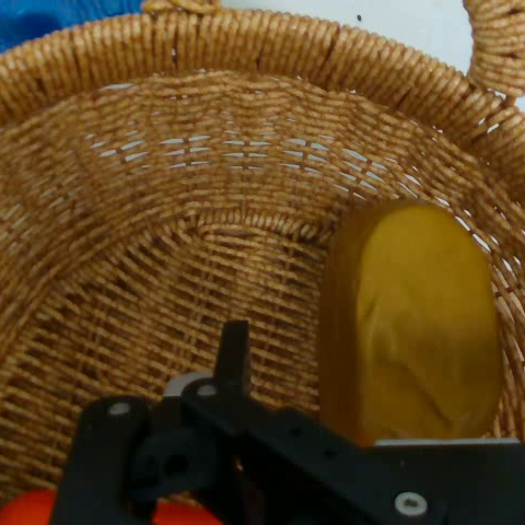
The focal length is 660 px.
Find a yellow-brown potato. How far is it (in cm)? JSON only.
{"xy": [418, 316], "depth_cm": 19.2}
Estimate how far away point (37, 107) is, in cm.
20.2
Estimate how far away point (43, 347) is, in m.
0.24
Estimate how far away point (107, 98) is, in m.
0.21
